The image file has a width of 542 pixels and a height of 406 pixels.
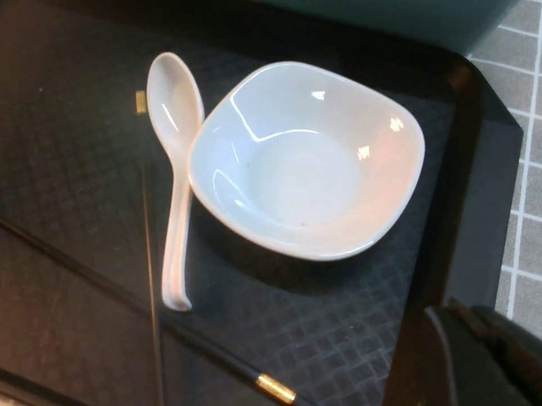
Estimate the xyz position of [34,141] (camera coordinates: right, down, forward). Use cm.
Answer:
(-16.7, -4.3, 36.3)

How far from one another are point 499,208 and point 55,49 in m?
0.349

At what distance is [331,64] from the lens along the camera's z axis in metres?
0.429

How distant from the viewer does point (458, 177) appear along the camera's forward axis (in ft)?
1.110

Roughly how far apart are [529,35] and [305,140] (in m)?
0.243

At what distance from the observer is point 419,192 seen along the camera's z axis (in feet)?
1.177

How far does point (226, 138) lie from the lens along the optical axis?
351 mm

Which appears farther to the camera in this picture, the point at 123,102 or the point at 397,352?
the point at 123,102

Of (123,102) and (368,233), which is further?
(123,102)

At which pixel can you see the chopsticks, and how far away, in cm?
(125, 293), 30.6 cm

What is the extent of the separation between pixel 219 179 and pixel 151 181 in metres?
0.052

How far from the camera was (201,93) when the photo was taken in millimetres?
403

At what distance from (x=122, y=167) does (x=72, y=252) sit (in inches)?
2.70

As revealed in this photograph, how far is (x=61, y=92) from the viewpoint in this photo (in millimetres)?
388

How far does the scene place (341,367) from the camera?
289 mm

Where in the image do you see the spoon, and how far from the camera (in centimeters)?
(176, 168), 35.0 centimeters

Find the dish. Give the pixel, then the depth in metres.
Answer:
(306, 158), 0.366 metres

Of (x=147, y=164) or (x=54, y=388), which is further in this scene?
(x=147, y=164)

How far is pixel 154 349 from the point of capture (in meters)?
0.290

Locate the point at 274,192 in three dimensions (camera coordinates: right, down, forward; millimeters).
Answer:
(3, -8, 349)
